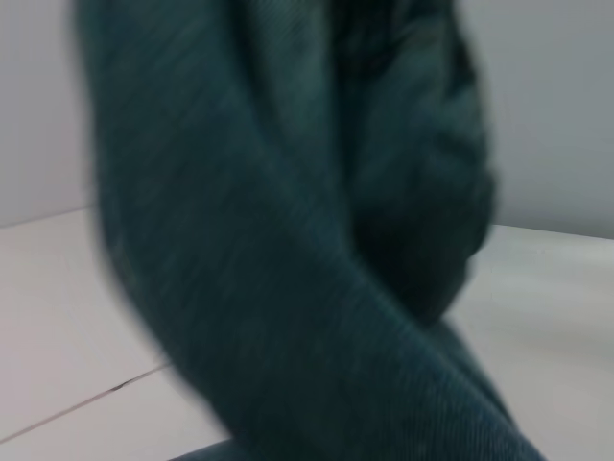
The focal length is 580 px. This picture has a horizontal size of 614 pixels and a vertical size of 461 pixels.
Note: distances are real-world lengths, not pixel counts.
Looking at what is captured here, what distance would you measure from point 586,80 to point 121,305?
20.03 inches

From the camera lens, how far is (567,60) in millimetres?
606

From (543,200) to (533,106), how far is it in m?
0.104

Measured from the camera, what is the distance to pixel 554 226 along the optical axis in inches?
25.83

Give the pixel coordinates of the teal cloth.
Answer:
[288,240]

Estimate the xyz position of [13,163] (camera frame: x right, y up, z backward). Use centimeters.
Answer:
(-41.6, 10.2, -85.7)

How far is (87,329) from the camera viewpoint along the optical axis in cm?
48.8

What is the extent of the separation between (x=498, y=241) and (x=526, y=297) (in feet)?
0.460

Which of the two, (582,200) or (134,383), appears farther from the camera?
(582,200)

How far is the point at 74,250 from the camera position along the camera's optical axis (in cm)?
71.4

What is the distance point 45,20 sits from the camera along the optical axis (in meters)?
0.850

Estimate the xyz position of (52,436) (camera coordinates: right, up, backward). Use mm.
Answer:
(-146, -119, -346)

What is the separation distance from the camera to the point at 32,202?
0.885 meters

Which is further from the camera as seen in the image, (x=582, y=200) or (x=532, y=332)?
(x=582, y=200)

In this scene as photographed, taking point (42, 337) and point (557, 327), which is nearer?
point (557, 327)

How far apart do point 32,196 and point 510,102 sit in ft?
2.236

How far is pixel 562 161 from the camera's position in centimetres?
63.5

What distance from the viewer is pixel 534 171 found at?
65.5 centimetres
